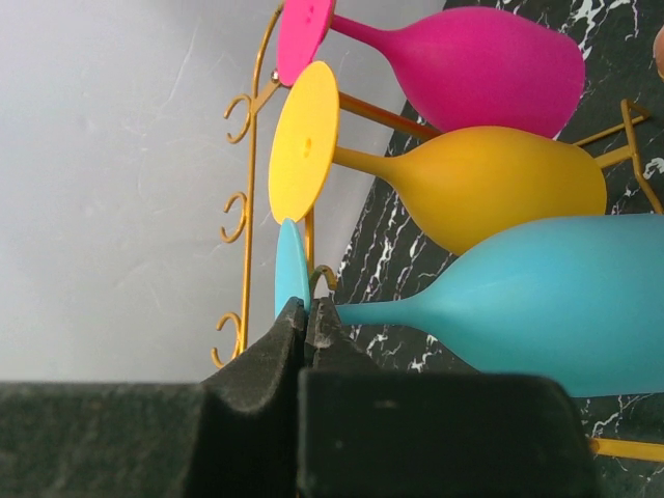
farther from camera (point (127, 341) vs point (489, 334)): point (127, 341)
depth to point (308, 113) (millimeters): 207
point (14, 32) depth (from camera) (millimeters): 495
point (285, 244)/point (483, 44) farther from lens: point (483, 44)
sensor-to-point (468, 48) distance (millimeters): 257
